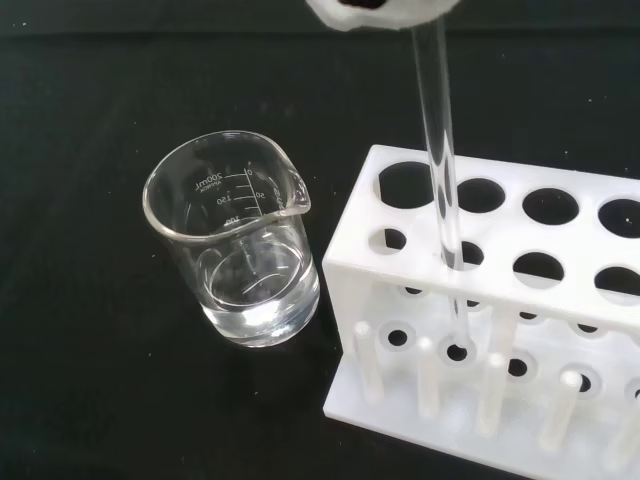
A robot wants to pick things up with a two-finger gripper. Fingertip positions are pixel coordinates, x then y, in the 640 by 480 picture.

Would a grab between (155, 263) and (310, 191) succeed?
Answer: Yes

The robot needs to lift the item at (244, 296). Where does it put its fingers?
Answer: [[143, 259], [320, 188]]

